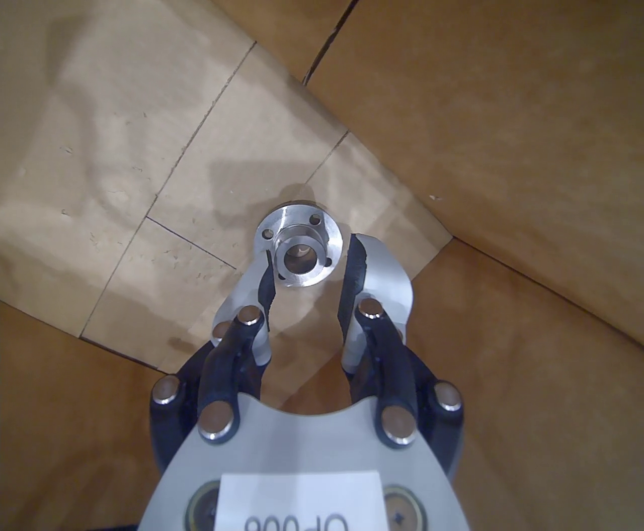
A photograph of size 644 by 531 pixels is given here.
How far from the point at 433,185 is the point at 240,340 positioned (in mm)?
104

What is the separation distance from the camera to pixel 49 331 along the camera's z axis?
15.6cm

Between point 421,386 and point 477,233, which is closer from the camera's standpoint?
point 421,386

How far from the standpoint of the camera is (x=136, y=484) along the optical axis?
132 mm

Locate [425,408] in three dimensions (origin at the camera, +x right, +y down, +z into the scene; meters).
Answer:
(0.031, 0.041, 0.066)

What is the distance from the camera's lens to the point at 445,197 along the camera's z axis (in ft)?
0.368

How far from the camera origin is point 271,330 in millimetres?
187

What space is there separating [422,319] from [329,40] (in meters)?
0.156

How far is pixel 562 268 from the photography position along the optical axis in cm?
8.0

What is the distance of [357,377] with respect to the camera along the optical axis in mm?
82

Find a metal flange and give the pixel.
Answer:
(299,245)

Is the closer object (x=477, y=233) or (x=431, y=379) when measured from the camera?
(x=431, y=379)

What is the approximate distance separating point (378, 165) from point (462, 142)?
8.4 cm

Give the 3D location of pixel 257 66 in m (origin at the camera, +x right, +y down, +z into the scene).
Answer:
(-0.028, -0.095, 0.113)

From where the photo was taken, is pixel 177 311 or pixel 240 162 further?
pixel 177 311

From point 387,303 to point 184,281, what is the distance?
131mm

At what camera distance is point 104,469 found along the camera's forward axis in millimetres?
127

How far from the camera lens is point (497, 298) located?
0.128 meters
